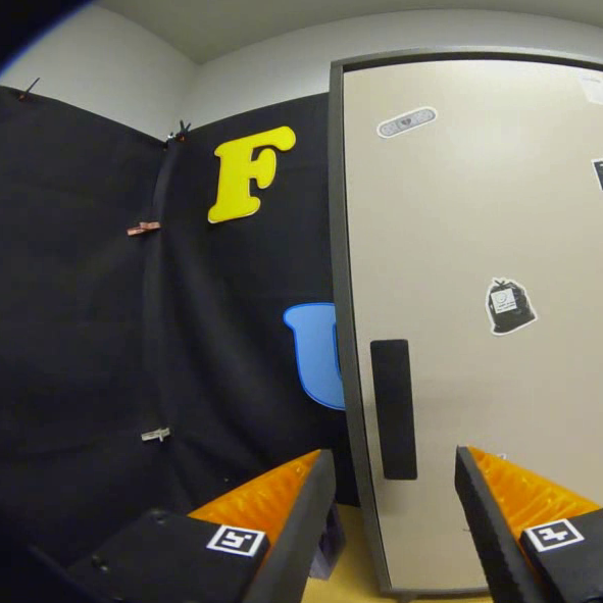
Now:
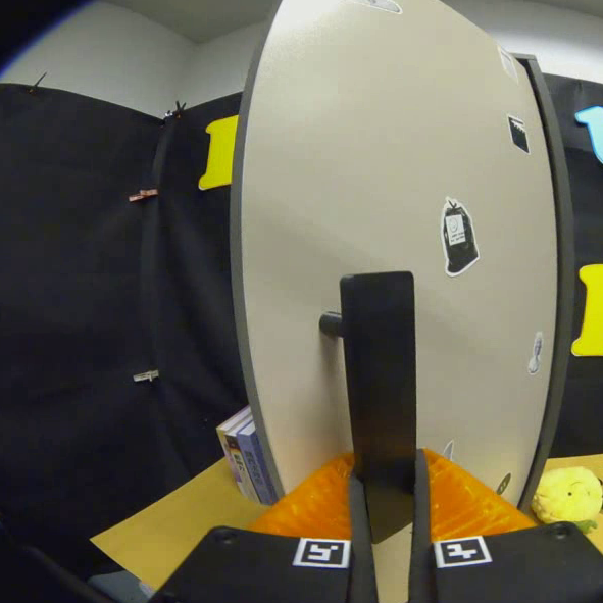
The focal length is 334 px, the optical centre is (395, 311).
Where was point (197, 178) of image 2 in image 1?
[206, 209]
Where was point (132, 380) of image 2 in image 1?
[139, 439]
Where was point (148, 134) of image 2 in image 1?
[149, 158]
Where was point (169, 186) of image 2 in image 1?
[174, 218]
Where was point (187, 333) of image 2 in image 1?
[200, 386]
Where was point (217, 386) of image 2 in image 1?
[238, 445]
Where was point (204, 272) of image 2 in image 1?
[218, 319]
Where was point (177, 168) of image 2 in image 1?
[181, 198]
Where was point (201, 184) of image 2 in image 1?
[211, 216]
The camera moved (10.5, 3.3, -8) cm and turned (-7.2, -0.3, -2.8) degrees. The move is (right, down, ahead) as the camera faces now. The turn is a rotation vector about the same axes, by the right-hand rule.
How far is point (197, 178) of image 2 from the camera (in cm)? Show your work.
In image 1: (206, 209)
Lens distortion: too large to triangulate
Depth ≈ 84.8 cm
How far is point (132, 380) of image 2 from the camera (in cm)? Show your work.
In image 1: (139, 439)
Lens distortion: too large to triangulate
Depth ≈ 79.1 cm
